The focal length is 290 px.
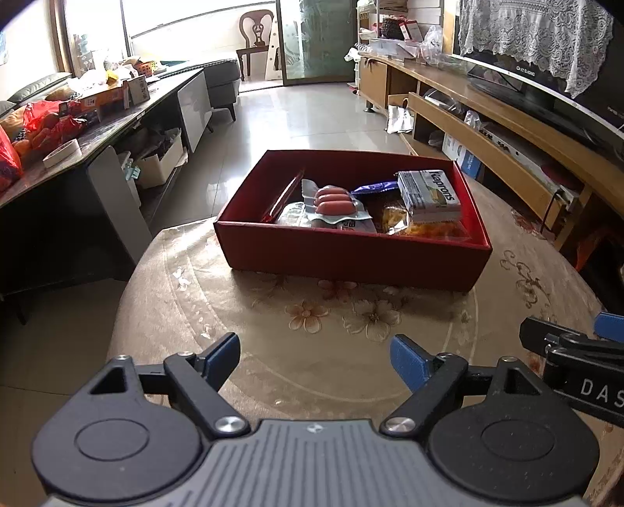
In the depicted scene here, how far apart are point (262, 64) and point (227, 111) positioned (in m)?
1.425

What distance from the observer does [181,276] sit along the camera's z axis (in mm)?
317

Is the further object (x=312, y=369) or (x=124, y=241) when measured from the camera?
(x=124, y=241)

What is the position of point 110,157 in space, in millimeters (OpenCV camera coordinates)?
(-387, -215, 419)

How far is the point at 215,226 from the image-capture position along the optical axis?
278 mm

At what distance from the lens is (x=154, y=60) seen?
1.242 m

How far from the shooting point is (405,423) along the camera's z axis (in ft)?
0.198

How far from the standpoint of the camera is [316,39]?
195.5cm

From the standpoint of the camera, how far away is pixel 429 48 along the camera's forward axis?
2.620 feet

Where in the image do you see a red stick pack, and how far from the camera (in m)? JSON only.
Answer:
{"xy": [284, 197], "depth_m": 0.334}

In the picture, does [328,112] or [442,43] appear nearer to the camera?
[442,43]

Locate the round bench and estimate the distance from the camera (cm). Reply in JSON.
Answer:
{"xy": [272, 351], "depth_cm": 25.4}

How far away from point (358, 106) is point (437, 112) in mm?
1124

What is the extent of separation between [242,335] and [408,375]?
0.614 feet

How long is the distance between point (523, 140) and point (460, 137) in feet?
0.533

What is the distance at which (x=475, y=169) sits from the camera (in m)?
0.667

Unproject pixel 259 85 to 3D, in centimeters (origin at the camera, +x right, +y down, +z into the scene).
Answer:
(-51.9, -171.6, 226.0)

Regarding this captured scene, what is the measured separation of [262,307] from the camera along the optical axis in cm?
28.5

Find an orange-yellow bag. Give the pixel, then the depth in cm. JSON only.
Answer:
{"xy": [394, 218], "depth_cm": 29.5}

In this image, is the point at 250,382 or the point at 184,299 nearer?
the point at 250,382
